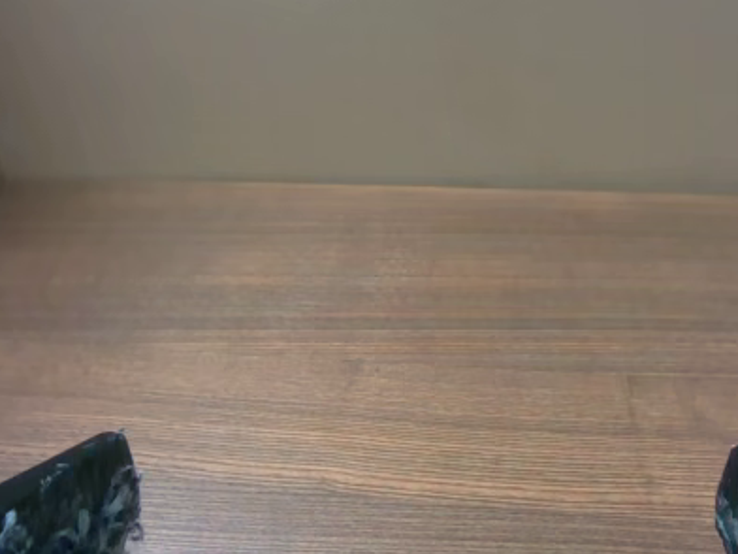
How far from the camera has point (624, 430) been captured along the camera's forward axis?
32.1 cm

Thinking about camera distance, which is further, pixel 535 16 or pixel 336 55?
pixel 336 55

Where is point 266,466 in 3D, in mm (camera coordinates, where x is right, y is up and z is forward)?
(-51, -97, 325)

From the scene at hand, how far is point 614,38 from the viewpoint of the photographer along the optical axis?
52.3cm

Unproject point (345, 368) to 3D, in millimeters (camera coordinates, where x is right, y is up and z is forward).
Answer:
(-13, -56, 386)

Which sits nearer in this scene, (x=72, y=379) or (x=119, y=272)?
(x=72, y=379)

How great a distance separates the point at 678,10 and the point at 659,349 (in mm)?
319

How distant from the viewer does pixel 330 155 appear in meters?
0.64

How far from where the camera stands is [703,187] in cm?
57.8

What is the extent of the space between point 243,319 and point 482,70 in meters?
0.32

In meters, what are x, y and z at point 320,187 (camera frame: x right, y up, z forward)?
(-0.047, 0.092, 0.635)

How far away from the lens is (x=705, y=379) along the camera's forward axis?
349mm

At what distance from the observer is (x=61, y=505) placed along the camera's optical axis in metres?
0.08

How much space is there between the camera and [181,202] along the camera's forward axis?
62.3 centimetres

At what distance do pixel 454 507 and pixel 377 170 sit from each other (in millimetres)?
411

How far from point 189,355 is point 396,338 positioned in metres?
0.13

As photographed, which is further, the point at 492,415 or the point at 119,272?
the point at 119,272

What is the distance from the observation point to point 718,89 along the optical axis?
527 mm

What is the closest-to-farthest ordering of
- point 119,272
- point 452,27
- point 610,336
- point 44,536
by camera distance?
1. point 44,536
2. point 610,336
3. point 119,272
4. point 452,27

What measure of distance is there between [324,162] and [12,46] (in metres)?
0.33

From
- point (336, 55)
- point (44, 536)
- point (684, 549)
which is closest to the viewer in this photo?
point (44, 536)

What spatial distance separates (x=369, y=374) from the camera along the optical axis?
1.249 feet

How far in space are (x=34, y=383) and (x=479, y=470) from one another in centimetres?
27.7
